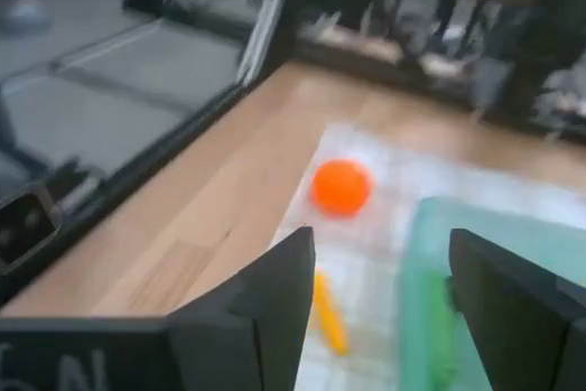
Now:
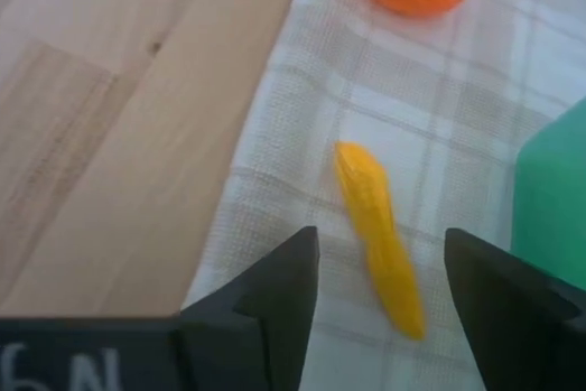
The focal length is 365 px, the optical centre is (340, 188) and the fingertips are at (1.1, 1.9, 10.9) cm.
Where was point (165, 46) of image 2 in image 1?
[232, 232]
